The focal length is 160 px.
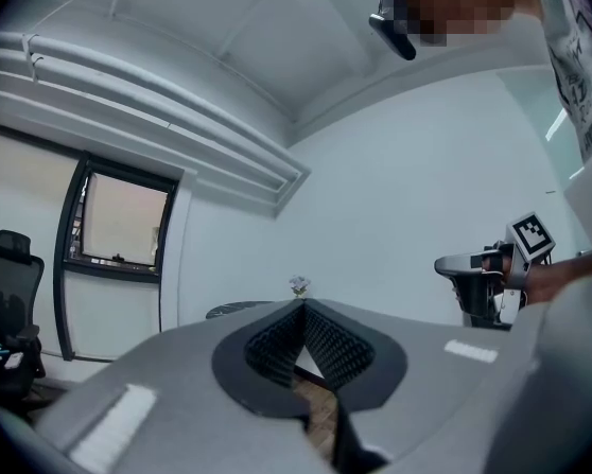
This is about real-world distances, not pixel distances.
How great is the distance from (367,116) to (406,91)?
0.45 metres

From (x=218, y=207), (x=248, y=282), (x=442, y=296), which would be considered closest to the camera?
(x=442, y=296)

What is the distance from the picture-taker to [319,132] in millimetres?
1585

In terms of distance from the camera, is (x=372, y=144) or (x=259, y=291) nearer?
(x=372, y=144)

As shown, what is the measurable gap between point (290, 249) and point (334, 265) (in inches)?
21.05

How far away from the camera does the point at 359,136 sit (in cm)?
122.5

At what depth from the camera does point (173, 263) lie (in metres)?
1.03

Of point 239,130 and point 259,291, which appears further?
point 259,291

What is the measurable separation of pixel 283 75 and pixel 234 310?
8.848ft

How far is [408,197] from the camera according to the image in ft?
2.96

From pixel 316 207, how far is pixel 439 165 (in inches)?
41.08

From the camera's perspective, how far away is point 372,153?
43.83 inches

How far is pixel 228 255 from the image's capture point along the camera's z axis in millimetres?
1420

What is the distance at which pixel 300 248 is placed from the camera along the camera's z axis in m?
1.52

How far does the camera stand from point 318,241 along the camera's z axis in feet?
4.54

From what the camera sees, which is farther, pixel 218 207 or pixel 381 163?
pixel 218 207

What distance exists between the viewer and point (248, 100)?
1.51 m

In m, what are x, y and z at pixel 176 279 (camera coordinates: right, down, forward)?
(-0.886, 0.328, 1.043)

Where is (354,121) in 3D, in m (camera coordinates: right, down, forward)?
(0.570, -1.133, 1.274)

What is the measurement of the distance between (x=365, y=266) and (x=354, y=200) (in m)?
0.51

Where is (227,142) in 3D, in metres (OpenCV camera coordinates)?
(-0.561, -0.745, 1.109)

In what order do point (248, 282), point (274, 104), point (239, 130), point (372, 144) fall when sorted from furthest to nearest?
point (274, 104)
point (248, 282)
point (372, 144)
point (239, 130)

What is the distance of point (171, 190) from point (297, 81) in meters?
2.03
